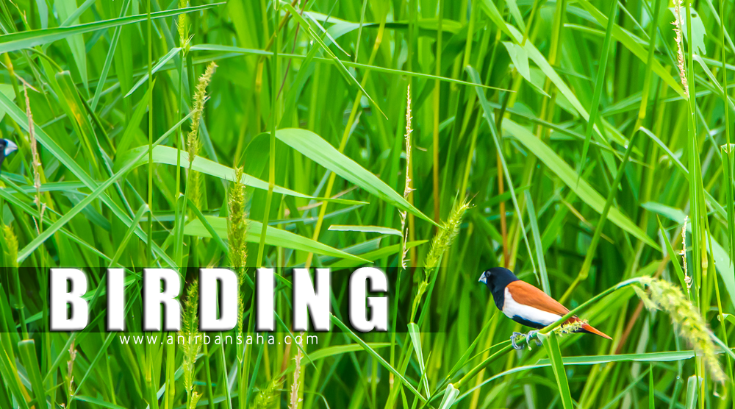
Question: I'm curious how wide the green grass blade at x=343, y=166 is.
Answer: 16 mm

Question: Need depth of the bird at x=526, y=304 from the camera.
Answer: 511 mm

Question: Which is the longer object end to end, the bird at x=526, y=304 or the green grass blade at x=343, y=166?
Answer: the green grass blade

